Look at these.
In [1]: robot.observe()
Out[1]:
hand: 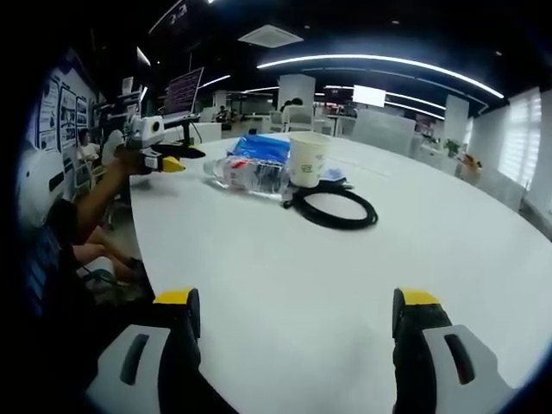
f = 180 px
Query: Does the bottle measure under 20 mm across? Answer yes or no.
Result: no
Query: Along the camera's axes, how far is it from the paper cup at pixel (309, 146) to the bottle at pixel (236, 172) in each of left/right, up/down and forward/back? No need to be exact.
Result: left by 121 mm / down by 34 mm / forward by 34 mm
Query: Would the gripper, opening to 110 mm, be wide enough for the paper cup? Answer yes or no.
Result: yes
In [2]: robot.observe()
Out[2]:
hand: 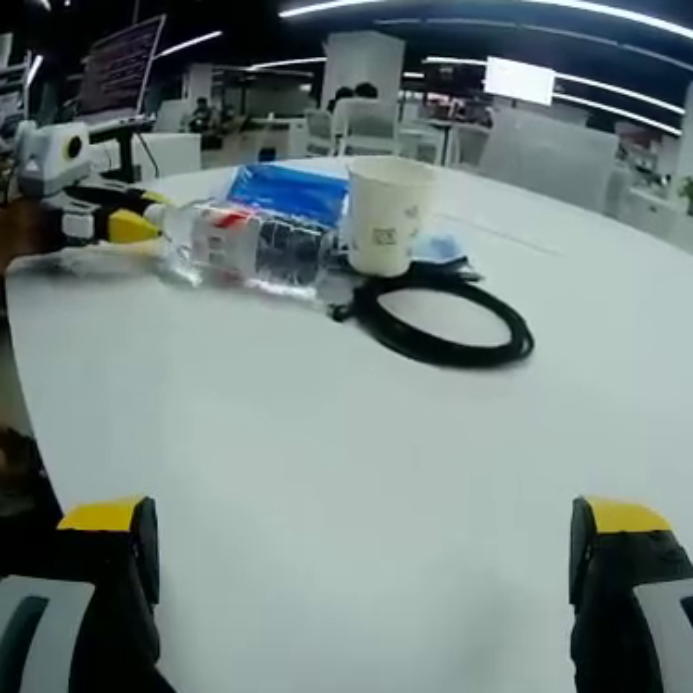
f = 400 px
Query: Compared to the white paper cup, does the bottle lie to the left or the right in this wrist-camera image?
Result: left
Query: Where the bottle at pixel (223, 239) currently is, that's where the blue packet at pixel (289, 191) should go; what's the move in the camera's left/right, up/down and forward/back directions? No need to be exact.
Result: left by 43 mm / down by 65 mm / back by 69 mm
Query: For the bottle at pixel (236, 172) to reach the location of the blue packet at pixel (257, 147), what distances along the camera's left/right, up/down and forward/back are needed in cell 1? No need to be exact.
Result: right by 20 mm / up by 74 mm / forward by 76 mm
